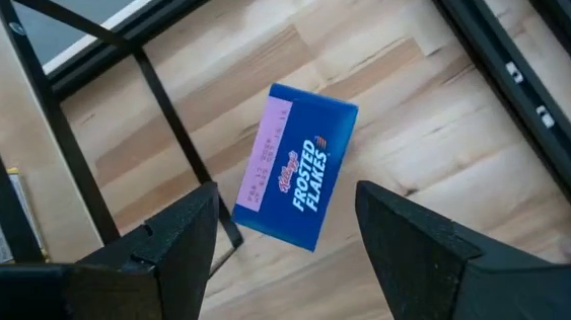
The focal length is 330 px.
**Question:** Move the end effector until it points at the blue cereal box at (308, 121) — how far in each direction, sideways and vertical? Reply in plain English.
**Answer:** Correction is 1.2 cm right and 0.9 cm up.

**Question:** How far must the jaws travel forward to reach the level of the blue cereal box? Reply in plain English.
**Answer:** The blue cereal box is 5.3 cm ahead.

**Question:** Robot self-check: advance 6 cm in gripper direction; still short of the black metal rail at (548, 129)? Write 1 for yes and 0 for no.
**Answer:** 1

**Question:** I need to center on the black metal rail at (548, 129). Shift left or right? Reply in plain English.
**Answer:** Right for the black metal rail at (548, 129).

